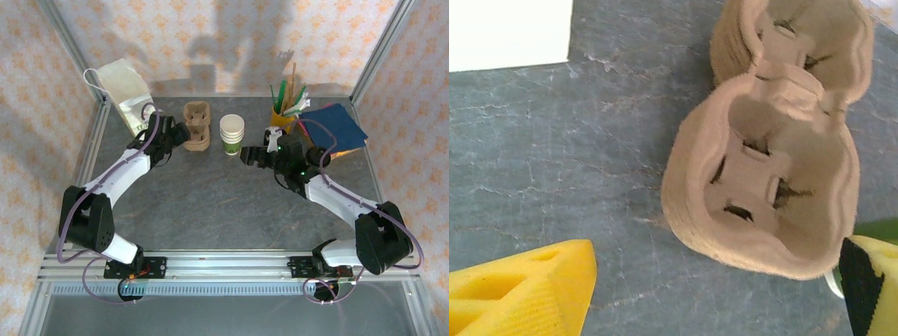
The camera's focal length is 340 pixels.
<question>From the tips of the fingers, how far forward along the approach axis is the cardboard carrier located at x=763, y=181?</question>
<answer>Roughly 0.122 m.</answer>
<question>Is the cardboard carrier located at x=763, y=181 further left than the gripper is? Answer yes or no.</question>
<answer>no</answer>
